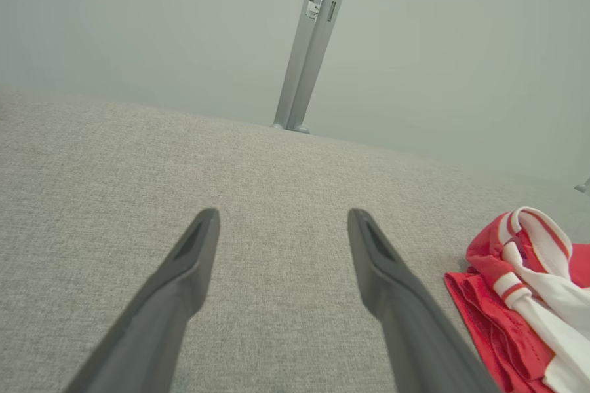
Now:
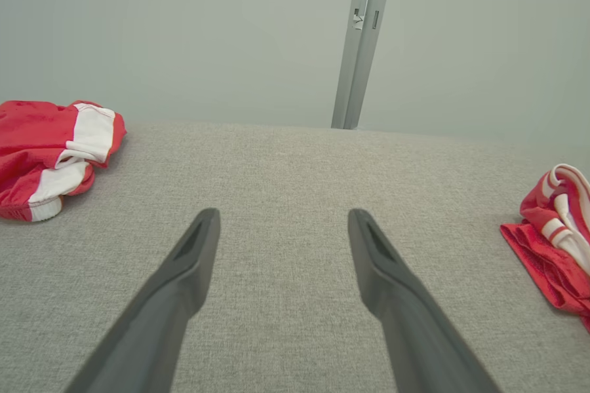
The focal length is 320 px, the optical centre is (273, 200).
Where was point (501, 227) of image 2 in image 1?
[445, 276]
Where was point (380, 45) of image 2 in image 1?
[333, 41]
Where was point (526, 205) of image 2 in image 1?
[475, 250]
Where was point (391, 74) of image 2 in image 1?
[341, 74]
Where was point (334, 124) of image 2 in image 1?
[277, 119]
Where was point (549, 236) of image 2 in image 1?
[502, 294]
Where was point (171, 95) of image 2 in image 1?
[88, 63]
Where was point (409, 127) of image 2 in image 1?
[354, 132]
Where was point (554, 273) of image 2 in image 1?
[503, 344]
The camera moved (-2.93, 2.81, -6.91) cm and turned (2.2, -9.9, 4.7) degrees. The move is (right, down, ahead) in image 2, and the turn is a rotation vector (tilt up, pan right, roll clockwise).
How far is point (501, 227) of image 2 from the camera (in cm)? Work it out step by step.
In image 1: (445, 276)
Lens distortion: small
Corrected for the turn = (445, 276) rotated by (-2.2, 9.9, -4.7) degrees = (534, 281)
Shift in y = 281 - 227 = 54 px
Pixels from centre = 281 - 200 = 81 px
Depth = (focal length · move down - pixels from centre · move ahead) / shift = (320 · 2.81 - 81 · (-6.91)) / 54 = (899.2 - (-559.71)) / 54 = 1458.91 / 54 = 27.0 cm
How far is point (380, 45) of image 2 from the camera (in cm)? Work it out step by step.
In image 1: (333, 41)
Lens distortion: small
Corrected for the turn = (333, 41) rotated by (-2.2, 9.9, -4.7) degrees = (378, 43)
Shift in x = 378 - 380 = -2 px, too small to triangulate
Depth ≈ 69.8 cm
